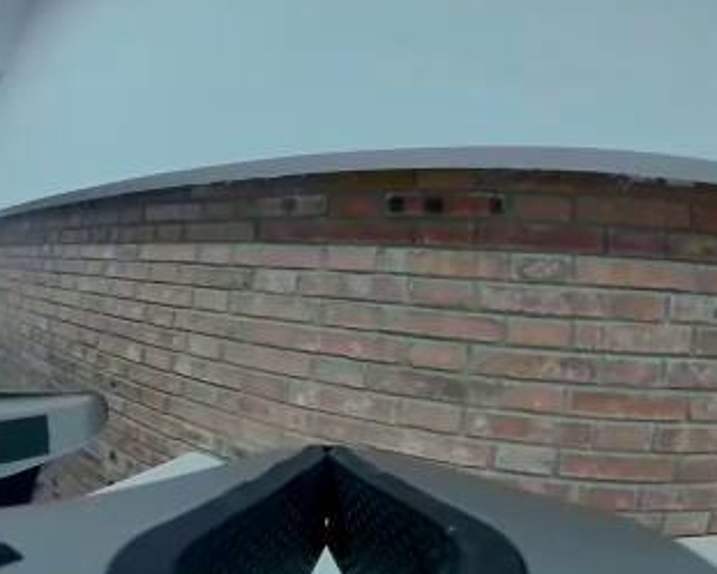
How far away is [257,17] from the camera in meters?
0.673

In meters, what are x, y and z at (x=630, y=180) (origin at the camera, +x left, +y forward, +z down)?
(-0.511, 0.555, -0.194)

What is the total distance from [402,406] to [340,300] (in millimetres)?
242

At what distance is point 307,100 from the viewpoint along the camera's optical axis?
608 millimetres

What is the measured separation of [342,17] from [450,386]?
758 millimetres

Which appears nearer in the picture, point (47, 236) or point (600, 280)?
point (600, 280)

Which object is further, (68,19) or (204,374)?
(68,19)

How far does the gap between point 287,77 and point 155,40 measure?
55.7 cm

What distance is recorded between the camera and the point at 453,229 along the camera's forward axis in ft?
2.138

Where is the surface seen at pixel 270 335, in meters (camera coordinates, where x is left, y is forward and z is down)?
(0.192, 0.748, 0.108)

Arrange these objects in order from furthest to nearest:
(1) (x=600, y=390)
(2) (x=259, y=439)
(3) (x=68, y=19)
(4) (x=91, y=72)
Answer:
(3) (x=68, y=19) → (4) (x=91, y=72) → (2) (x=259, y=439) → (1) (x=600, y=390)

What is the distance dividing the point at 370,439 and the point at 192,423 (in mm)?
462

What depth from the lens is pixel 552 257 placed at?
23.38 inches

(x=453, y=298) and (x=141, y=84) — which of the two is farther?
(x=141, y=84)

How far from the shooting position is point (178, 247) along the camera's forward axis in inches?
33.72

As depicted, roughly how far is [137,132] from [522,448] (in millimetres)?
1128

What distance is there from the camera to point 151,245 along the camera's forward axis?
2.928 ft

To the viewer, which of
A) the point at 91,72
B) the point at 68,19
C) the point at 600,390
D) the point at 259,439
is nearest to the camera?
the point at 600,390

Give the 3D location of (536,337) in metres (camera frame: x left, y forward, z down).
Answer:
(-0.317, 0.591, 0.091)

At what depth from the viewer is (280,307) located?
0.747m

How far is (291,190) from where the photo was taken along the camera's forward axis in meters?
0.765

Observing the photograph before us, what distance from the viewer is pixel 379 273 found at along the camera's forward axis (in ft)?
2.258

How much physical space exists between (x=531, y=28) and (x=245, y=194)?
69.3 centimetres
